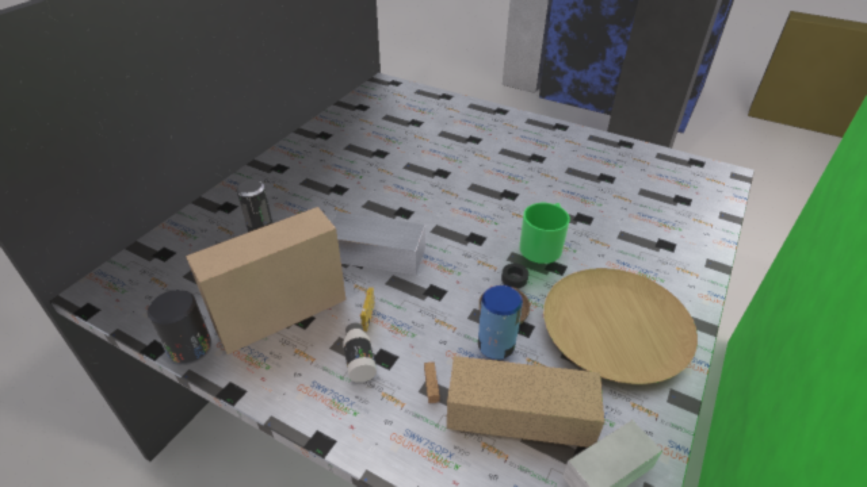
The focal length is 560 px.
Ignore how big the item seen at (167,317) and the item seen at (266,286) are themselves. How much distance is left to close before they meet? 1.1 cm
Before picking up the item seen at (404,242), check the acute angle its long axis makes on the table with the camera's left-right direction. 12°
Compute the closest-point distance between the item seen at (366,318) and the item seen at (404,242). 8.9 cm
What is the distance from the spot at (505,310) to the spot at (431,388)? 17.3 cm
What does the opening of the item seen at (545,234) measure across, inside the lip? 8.4 cm
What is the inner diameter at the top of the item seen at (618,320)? 26.4 cm
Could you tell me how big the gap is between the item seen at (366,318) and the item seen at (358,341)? 0.8 cm
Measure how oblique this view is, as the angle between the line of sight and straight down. 48°
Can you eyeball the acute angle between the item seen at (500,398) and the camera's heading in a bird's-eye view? 82°
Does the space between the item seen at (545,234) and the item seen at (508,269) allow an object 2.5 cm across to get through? yes
